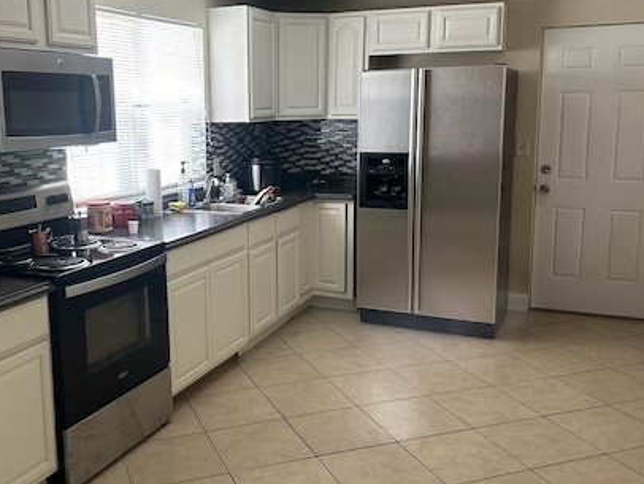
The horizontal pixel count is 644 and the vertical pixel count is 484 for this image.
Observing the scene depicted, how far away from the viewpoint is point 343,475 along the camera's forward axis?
9.38 feet

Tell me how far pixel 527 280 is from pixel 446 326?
84 centimetres

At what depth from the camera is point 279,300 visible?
14.6 ft

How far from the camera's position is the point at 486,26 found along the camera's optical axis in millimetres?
4588

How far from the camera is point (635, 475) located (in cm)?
294

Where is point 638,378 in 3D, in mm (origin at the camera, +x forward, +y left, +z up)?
(3935, -1702, -735)

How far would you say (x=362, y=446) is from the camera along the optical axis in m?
3.10

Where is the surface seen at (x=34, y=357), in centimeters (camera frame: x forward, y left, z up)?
(240, 104, -42)

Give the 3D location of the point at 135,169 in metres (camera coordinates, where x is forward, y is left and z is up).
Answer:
(3.87, 1.07, 0.42)

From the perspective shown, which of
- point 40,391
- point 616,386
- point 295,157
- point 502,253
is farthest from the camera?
point 295,157

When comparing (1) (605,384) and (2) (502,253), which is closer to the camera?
(1) (605,384)

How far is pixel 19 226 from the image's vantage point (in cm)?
292

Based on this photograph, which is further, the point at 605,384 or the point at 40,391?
the point at 605,384

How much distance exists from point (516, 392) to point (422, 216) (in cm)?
126

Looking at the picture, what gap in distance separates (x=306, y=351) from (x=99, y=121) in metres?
1.97

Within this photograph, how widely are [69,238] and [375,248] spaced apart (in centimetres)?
222

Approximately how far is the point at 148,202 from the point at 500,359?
7.37ft

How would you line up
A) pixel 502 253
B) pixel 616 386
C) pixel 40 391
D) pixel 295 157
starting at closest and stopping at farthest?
pixel 40 391
pixel 616 386
pixel 502 253
pixel 295 157

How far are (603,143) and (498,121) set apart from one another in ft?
3.41

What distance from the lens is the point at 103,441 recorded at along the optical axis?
2760 millimetres

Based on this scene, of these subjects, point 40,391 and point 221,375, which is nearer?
point 40,391

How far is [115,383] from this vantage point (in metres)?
2.80

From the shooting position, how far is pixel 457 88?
4.25 meters
